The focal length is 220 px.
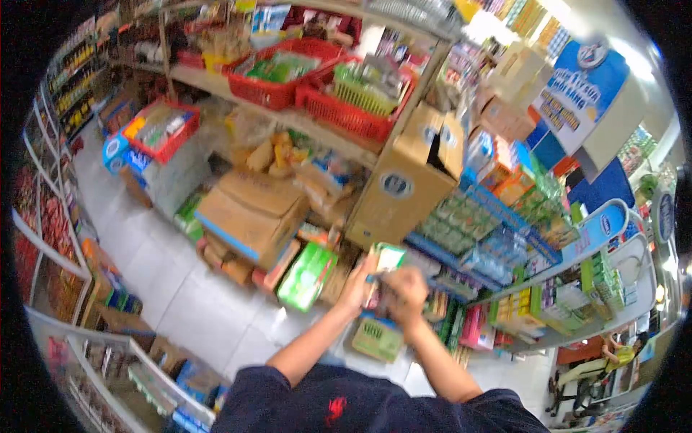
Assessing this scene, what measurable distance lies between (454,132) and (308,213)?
2.114 feet

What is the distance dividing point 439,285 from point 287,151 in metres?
0.876

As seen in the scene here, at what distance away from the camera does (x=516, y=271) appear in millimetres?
855

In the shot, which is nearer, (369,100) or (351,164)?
(369,100)

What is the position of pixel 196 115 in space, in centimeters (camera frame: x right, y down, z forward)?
(-71.9, -47.4, 75.2)

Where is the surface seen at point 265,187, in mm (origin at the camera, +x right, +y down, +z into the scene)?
(-344, -124, 823)

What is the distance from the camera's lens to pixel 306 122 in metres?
0.610

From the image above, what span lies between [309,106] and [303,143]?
367mm

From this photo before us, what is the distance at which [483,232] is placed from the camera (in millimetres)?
564

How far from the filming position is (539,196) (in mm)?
366

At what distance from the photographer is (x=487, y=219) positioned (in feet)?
1.720

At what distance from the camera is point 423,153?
0.482m

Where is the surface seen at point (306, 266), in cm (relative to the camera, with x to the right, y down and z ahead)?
(-18.5, 19.1, 85.4)

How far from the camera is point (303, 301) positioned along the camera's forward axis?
2.729ft

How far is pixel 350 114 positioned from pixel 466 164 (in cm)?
35.7

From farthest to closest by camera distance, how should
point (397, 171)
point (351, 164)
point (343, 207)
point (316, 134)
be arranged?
point (343, 207) → point (351, 164) → point (316, 134) → point (397, 171)

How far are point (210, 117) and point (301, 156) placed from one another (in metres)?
0.526

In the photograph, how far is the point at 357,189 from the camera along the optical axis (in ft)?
2.722

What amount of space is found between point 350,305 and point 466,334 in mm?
999

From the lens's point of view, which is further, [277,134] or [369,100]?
[277,134]

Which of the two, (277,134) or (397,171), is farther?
(277,134)

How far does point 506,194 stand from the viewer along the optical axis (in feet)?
1.368

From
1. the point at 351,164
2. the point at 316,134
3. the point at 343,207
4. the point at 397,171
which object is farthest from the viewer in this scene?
the point at 343,207
